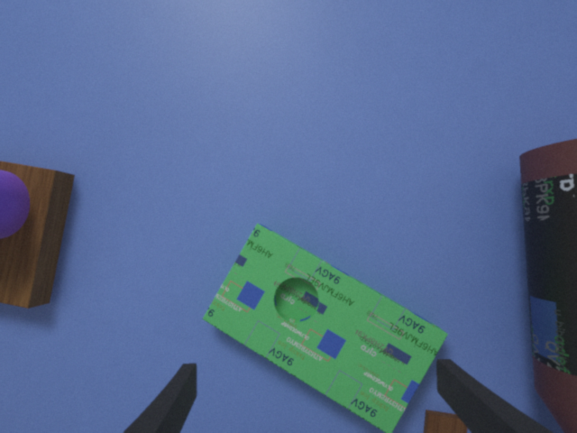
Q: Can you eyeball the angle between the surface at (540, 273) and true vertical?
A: 5 degrees
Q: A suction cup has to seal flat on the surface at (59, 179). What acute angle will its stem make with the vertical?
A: 90 degrees
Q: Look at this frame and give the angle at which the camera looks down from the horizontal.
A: 85 degrees
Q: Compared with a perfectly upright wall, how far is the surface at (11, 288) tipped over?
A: 90 degrees
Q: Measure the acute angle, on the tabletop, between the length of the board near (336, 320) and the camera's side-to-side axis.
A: 30 degrees
